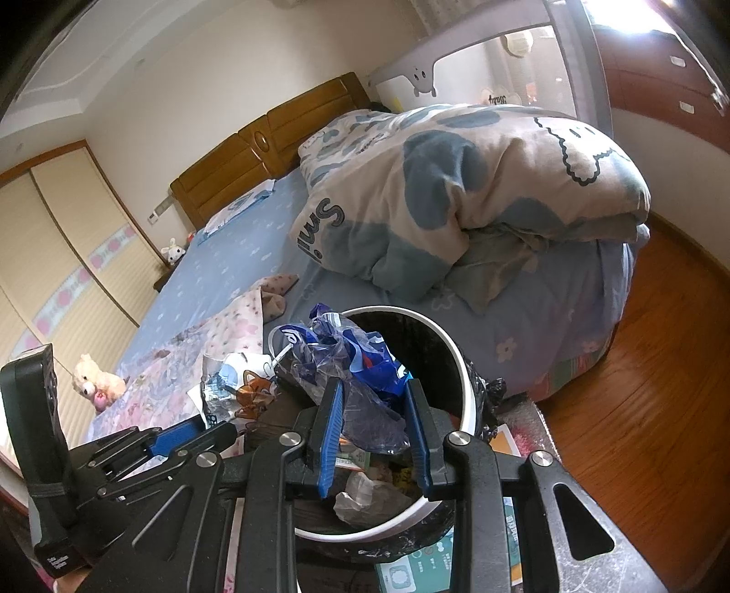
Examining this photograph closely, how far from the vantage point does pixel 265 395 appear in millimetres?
182

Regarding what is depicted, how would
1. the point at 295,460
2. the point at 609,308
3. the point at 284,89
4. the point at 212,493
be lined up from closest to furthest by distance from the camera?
the point at 212,493
the point at 295,460
the point at 609,308
the point at 284,89

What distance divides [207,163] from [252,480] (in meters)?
2.468

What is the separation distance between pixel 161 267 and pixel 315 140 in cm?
188.7

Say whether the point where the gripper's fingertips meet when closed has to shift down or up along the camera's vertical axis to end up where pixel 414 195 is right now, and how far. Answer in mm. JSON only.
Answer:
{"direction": "up", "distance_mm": 174}

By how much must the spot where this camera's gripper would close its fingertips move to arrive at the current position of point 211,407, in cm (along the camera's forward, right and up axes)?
(3.4, -11.1, -2.9)

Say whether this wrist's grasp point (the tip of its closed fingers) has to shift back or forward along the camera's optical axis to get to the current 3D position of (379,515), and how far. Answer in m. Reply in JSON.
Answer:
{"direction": "forward", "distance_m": 0.058}

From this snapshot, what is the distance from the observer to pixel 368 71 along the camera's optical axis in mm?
1565

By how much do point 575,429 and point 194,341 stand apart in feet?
2.969

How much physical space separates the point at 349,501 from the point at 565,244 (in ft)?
1.452

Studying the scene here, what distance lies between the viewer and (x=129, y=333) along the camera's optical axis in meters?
1.563

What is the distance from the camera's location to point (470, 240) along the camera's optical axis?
34.9 cm

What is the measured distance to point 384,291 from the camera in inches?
16.77

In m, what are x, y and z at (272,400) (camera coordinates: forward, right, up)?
(0.189, -0.072, -0.064)

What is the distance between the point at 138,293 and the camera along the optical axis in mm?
1766

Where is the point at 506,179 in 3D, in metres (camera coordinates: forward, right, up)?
(0.269, 0.154, 0.153)

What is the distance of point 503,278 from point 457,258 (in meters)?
0.086

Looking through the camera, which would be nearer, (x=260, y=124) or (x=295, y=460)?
(x=295, y=460)

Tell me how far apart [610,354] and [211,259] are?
1651 millimetres

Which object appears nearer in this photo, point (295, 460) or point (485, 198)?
point (295, 460)

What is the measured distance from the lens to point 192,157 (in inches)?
67.70

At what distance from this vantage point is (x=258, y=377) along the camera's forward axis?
183 mm

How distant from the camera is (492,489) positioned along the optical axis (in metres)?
0.053

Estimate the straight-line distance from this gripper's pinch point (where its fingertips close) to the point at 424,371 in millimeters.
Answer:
119

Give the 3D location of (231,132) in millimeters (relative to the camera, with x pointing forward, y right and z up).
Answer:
(1687, -1109, 1437)

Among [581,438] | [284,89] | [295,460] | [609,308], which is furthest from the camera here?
[284,89]

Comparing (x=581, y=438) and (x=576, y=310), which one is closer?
(x=576, y=310)
